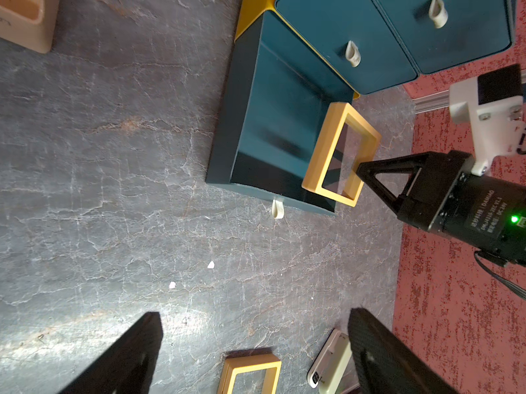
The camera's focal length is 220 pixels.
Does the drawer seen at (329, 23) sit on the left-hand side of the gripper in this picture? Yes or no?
no
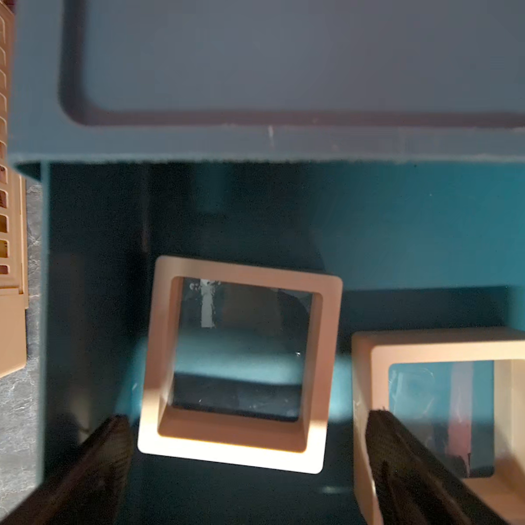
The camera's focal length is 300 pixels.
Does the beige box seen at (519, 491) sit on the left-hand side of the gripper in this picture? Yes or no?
no
